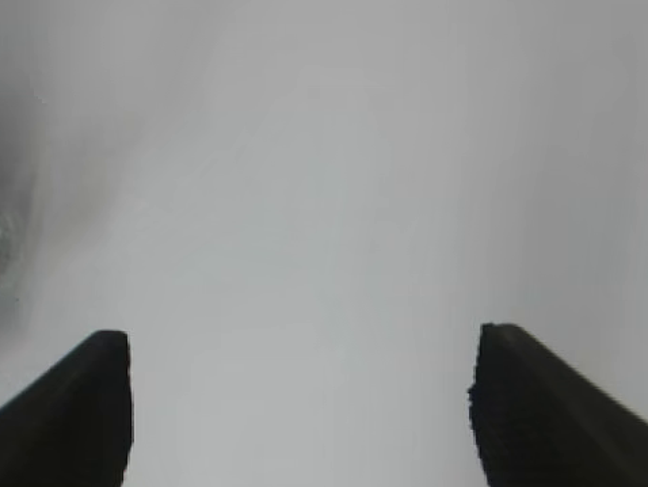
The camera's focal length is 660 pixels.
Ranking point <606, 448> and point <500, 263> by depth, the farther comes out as point <500, 263>.
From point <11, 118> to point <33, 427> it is 15.8 in.
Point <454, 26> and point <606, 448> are 14.0 in apart.
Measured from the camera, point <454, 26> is 15.7 in away.
